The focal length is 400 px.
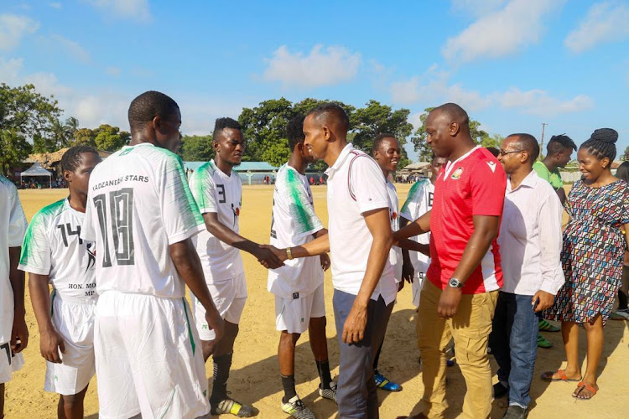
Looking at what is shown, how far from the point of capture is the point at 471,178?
2727 mm

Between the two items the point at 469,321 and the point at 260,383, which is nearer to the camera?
the point at 469,321

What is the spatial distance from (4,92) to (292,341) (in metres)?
47.9

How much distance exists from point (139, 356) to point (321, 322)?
6.63ft

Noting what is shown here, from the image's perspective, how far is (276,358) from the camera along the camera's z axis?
4699 mm

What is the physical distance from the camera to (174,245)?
2119mm

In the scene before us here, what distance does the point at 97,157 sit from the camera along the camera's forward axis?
296cm

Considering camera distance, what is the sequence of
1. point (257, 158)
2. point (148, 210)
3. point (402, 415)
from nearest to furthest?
point (148, 210) < point (402, 415) < point (257, 158)

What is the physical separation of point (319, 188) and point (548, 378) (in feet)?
118

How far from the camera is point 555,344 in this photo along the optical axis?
5.14 metres

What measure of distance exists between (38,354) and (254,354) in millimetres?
2493

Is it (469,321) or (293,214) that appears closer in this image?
(469,321)

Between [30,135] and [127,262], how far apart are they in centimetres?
4832

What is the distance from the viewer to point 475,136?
55.7 metres

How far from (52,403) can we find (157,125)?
10.0 feet

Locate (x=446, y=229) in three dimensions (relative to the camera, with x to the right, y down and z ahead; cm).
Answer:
(97, 14, 295)

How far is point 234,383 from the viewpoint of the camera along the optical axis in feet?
13.5

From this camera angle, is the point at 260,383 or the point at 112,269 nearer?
the point at 112,269

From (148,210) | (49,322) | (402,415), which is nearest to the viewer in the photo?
(148,210)

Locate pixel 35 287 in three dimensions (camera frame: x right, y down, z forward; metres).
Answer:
(-1.83, 0.51, 2.64)

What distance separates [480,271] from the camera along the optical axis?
2.86m

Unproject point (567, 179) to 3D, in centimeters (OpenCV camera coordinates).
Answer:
(3308, -390, 5272)

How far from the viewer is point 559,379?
4.11 m
